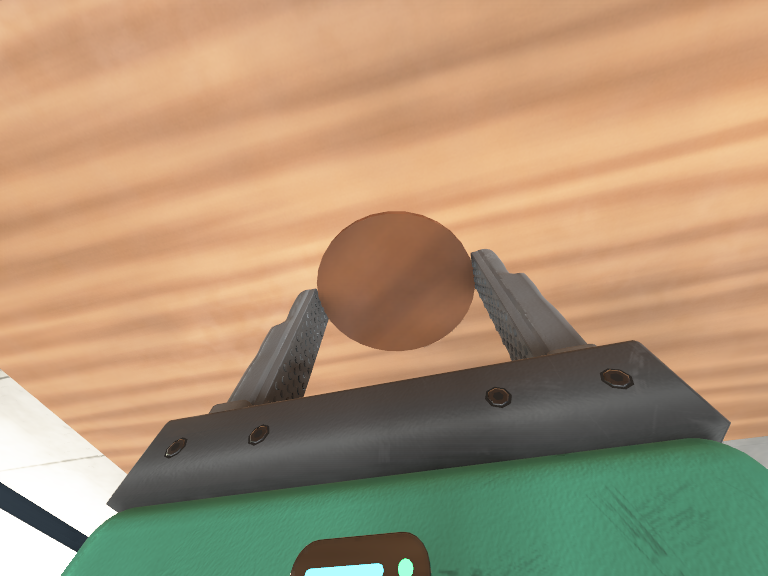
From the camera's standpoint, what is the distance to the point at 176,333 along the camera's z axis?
38.5 cm

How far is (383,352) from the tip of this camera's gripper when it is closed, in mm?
254

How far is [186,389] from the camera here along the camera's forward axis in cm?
43.7

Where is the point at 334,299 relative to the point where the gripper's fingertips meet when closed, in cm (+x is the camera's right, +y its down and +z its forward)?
(-3.2, 0.7, 0.1)

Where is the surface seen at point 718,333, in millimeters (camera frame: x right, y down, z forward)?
(411, 56, 360)

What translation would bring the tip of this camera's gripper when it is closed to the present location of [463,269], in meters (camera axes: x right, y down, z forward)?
(0.033, -0.008, -0.011)

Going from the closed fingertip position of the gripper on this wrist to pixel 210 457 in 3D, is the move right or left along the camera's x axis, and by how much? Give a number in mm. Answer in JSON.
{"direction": "left", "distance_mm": 42}

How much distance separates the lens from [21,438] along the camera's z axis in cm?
177.3

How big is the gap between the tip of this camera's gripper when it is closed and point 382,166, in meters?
0.171

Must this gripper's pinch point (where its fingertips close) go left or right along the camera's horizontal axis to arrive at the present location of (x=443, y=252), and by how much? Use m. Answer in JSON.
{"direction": "right", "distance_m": 0.022}

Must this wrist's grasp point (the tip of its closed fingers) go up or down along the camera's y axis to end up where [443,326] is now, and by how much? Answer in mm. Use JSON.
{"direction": "down", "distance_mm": 21}

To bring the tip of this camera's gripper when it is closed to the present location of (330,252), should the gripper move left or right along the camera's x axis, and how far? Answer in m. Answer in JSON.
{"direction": "left", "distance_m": 0.031}

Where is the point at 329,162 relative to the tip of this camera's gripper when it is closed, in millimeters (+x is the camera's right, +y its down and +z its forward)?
(-57, -119, 125)

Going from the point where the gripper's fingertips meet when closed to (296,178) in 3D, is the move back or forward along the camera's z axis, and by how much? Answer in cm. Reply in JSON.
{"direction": "forward", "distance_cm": 13.3}

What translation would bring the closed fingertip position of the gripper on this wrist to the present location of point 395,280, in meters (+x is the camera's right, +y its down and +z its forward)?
(0.000, -0.003, -0.006)

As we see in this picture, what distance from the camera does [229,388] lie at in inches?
17.07

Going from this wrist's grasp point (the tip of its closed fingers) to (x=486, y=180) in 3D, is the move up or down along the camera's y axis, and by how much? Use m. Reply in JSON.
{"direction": "up", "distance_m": 0.103}

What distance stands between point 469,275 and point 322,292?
0.075 meters

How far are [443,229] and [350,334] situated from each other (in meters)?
0.077

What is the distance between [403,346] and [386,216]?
75mm
